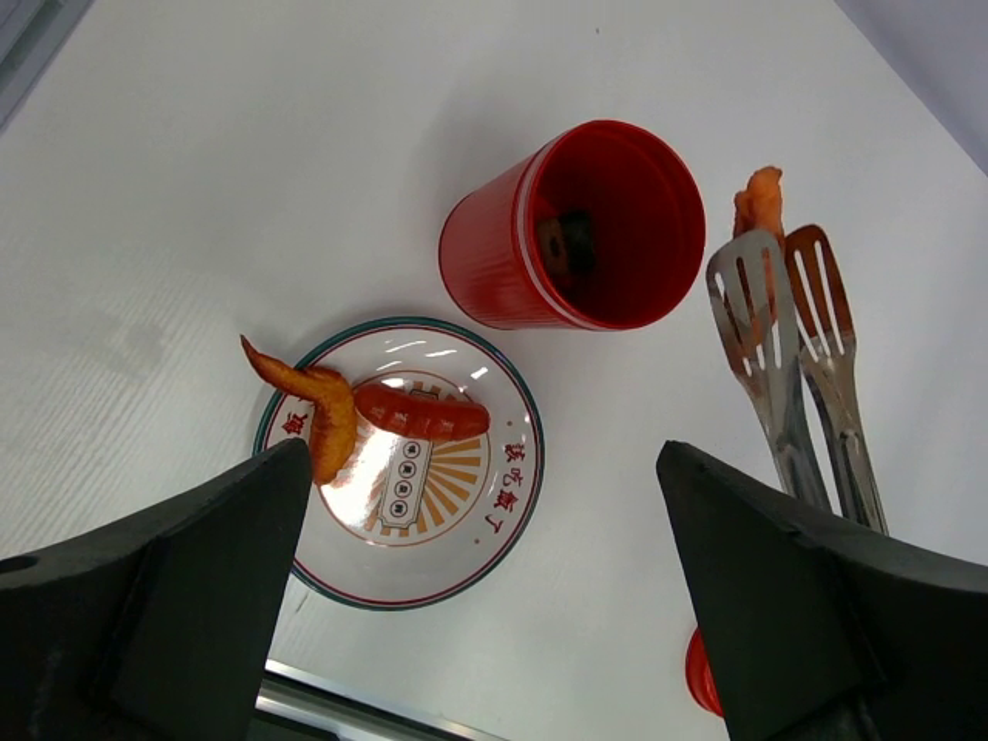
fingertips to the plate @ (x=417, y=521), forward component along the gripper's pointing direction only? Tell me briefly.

I'd say 0.12 m.

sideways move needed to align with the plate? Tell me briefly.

0.05 m to the left, roughly.

